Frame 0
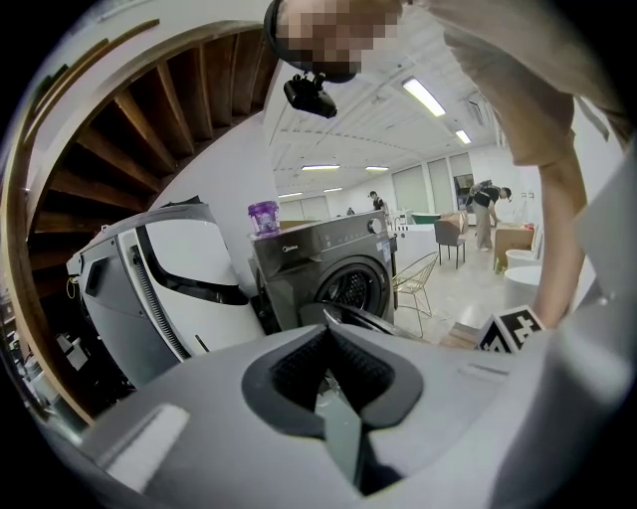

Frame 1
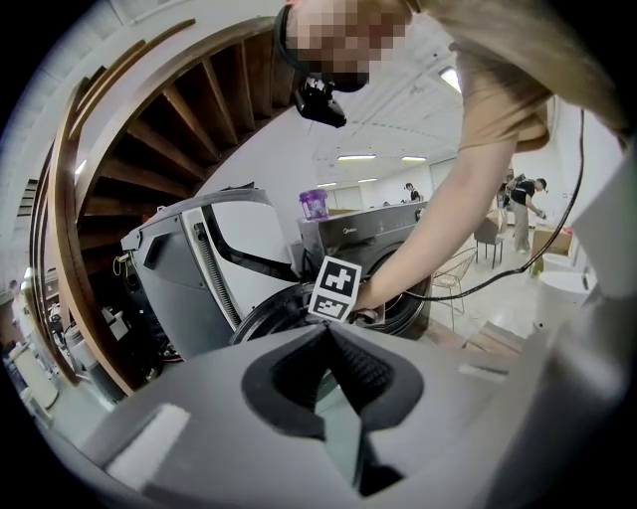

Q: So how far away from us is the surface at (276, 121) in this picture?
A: 1.51 metres.
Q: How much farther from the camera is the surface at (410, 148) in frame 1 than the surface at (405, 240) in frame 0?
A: 0.64 metres.
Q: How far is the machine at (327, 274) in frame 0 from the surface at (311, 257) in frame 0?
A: 0.09 metres.
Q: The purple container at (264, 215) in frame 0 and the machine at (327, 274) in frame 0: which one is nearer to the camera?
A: The machine.
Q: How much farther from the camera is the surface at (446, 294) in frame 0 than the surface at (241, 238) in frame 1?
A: 0.98 metres.
